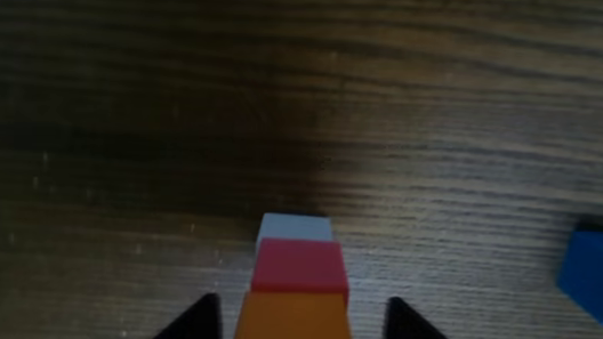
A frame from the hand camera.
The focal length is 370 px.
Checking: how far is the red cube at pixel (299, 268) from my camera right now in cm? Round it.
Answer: Approx. 10 cm.
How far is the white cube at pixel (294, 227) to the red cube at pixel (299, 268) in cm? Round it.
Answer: Approx. 4 cm.
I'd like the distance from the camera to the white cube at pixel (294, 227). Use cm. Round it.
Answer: Approx. 13 cm.
